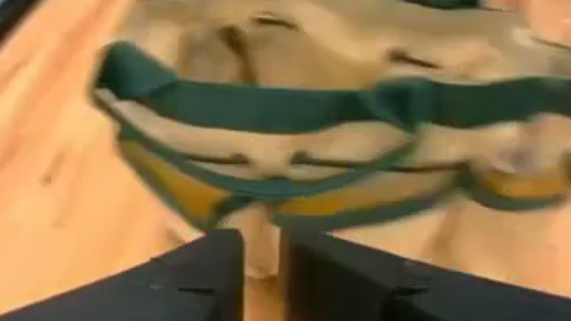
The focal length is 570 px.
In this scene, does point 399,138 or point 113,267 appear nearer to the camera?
point 399,138

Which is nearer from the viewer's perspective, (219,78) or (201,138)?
(201,138)

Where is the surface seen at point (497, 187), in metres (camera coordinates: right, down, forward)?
(0.087, 0.011, 0.249)

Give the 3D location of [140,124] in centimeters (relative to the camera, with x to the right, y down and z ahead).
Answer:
(-6.6, -1.6, 25.2)

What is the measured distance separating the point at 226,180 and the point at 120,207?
0.161 meters

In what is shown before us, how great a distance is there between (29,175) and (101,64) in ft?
0.683

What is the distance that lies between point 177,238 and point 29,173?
5.49 inches

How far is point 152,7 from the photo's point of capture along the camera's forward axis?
303mm

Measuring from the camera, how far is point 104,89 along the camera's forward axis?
247 mm

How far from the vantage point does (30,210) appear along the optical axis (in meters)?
0.385

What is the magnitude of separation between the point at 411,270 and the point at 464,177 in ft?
0.616

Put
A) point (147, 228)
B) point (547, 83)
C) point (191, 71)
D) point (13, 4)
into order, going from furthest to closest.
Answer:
point (13, 4) > point (147, 228) > point (191, 71) > point (547, 83)

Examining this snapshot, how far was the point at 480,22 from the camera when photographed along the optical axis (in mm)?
261

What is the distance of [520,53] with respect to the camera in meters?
0.249

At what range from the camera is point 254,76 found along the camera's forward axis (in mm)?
333

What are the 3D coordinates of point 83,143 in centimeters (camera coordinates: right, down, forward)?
(-15.9, -1.3, 43.3)

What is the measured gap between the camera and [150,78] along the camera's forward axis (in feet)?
0.796

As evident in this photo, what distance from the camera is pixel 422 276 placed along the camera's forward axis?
0.071 meters

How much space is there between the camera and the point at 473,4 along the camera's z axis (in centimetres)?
26.4

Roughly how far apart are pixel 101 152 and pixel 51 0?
279mm

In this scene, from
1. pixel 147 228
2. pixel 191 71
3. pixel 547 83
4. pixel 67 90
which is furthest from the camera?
pixel 67 90

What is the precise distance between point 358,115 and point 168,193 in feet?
0.308

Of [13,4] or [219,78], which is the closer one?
[219,78]
